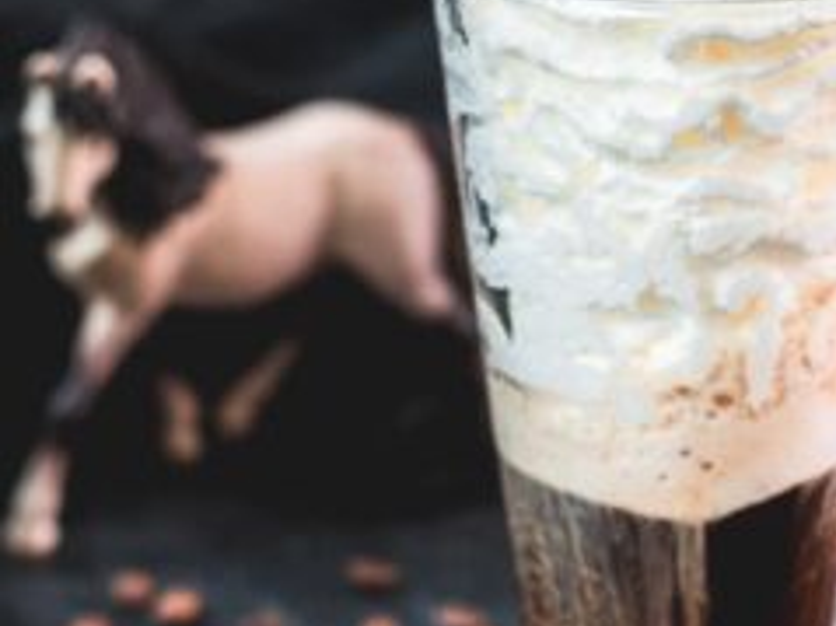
real distance the horse figurine near (x=201, y=222) to the layered coffee drink near (x=680, y=239): 23.8 cm
farther target (the horse figurine near (x=201, y=222), the glass rim): the horse figurine
viewer distance to the layered coffee drink: 61.6 cm
